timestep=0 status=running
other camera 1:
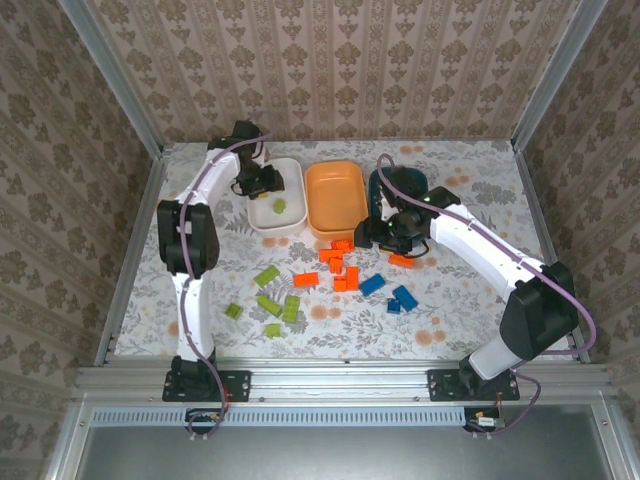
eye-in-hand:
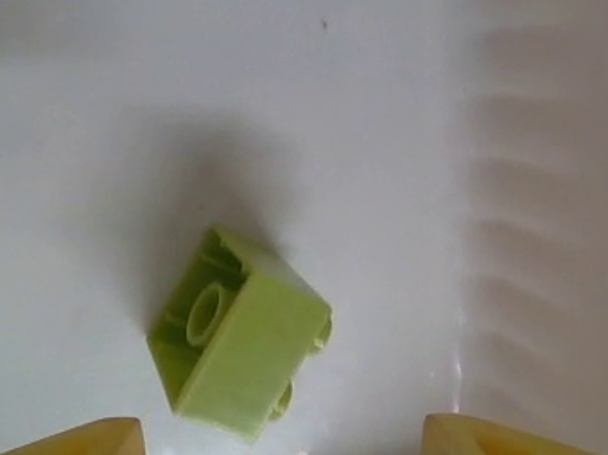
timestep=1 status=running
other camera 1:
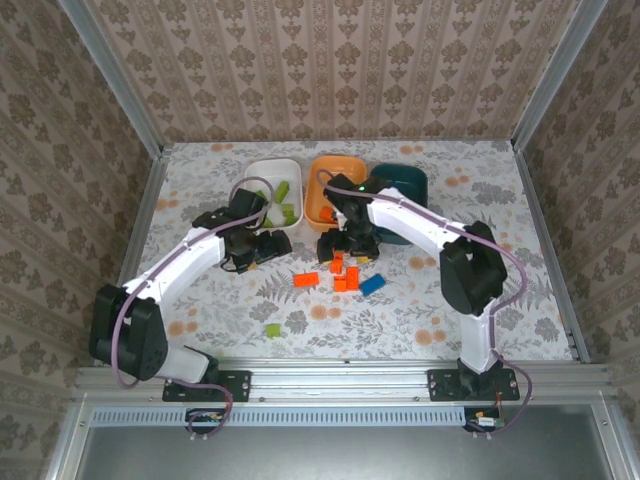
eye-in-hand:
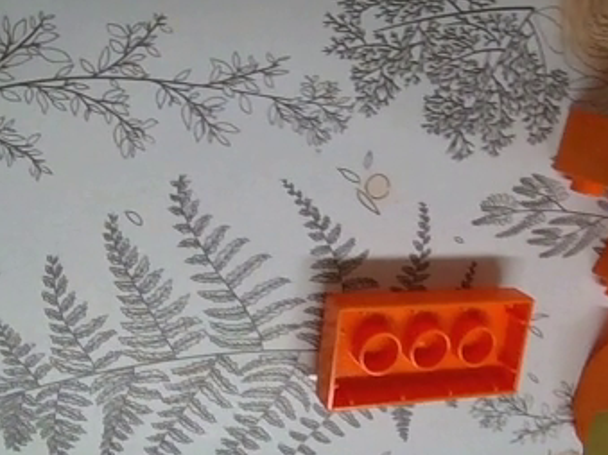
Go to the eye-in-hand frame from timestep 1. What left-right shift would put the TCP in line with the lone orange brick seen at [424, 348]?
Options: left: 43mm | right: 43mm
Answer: right: 43mm
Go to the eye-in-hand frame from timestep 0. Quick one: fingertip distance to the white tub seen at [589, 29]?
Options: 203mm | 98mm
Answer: 98mm
